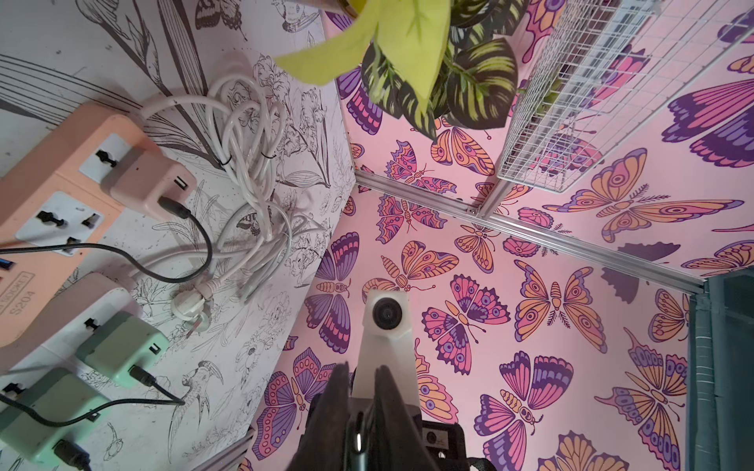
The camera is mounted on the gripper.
Q: Find how much the orange power strip at (53, 183) is above or below the end effector axis, per the wrist camera. [centimeters]
A: Move 4cm up.
Q: The orange power strip at (53, 183) sits on which side of the fingers, left or right?
A: Looks like left.
Q: Find the distance between the orange power strip at (53, 183) and the camera. [centimeters]
A: Somewhere near 17cm.
